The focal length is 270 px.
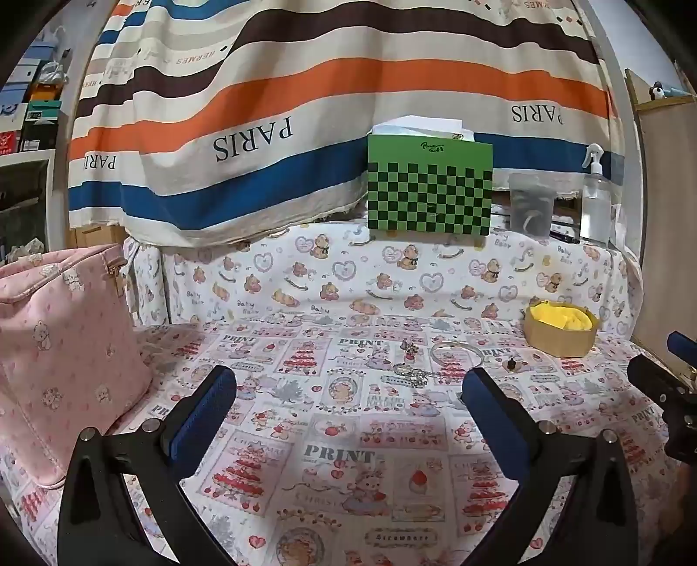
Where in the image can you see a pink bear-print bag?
(57, 348)

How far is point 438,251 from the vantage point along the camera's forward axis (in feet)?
1.234

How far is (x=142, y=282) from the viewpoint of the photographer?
1.485 feet

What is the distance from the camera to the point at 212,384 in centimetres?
8.6

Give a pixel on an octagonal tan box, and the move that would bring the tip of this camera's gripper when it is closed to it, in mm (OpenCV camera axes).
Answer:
(560, 331), offset (282, 19, 137)

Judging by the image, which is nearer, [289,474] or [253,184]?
[289,474]

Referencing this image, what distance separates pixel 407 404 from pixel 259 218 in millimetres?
324

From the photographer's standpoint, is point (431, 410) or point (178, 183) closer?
point (431, 410)

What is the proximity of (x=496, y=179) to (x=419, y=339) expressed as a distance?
33.7 cm

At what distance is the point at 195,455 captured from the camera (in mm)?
64

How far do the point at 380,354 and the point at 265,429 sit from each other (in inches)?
6.34

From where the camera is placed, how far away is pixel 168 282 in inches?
18.38

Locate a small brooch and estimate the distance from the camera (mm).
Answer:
(408, 347), 324 mm

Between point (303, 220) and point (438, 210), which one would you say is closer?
point (438, 210)

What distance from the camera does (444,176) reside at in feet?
1.042

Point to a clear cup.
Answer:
[530,205]

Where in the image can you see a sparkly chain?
(411, 375)

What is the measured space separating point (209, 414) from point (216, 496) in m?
0.121

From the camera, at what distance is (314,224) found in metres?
0.402

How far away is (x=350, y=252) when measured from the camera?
0.395 m

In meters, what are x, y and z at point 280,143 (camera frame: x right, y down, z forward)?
(-0.097, -0.215, 0.341)

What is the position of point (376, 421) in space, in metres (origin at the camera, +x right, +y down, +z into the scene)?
(0.025, 0.112, 0.209)

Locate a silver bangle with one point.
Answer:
(456, 352)
